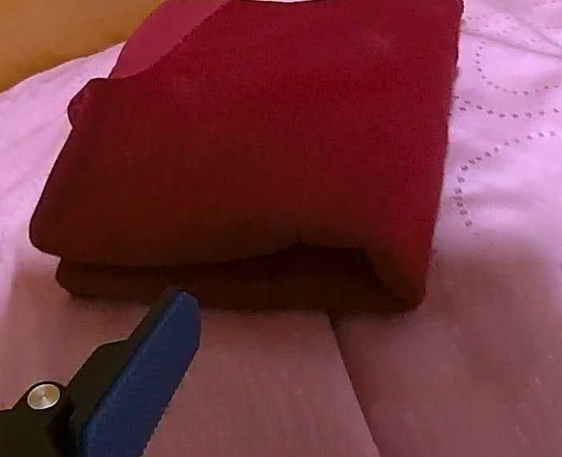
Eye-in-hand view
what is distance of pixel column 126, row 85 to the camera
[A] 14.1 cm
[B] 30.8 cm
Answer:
[B]
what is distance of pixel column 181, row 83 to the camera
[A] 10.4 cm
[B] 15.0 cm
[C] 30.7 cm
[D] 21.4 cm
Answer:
[C]
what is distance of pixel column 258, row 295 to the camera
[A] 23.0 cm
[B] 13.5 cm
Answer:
[A]
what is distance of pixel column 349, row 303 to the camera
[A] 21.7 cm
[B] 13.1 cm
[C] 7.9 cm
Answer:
[A]
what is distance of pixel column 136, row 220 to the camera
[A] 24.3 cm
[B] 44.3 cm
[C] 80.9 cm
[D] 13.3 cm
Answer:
[A]
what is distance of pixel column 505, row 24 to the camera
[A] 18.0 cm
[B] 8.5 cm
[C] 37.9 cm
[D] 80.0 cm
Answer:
[C]
